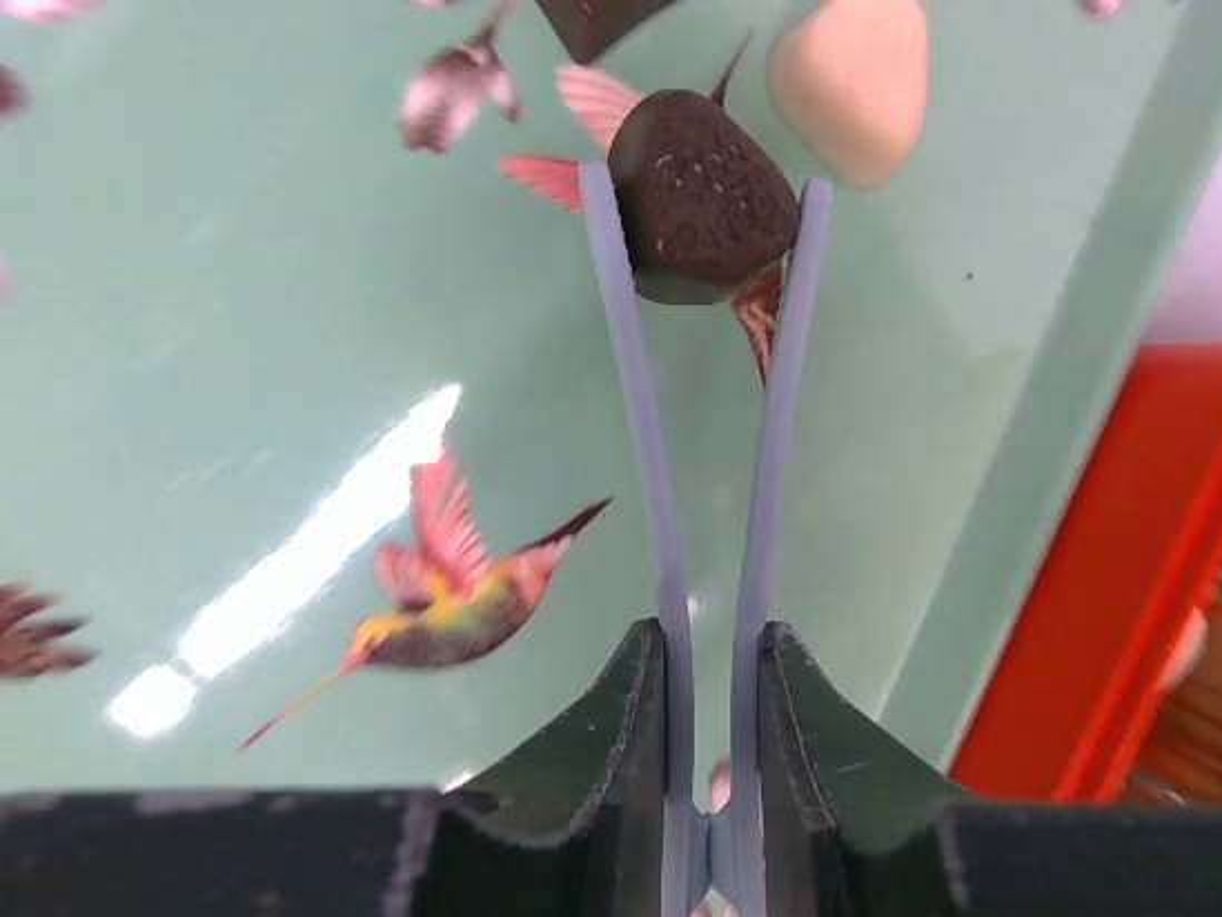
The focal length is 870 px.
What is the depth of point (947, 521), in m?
0.194
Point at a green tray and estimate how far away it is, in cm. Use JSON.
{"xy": [254, 312], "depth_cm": 15.4}
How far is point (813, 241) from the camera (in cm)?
14.0
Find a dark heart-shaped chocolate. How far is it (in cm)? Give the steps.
Pixel: (708, 210)
Endpoints: (683, 89), (728, 296)
Apparent span = sqrt((728 - 683)^2 + (296 - 89)^2) = 212 px
Physical span ≈ 3.2 cm
Distance = focal length * physical span / apparent span = 870 * 3.2 / 212 = 13.1 cm
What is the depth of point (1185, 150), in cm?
17.9
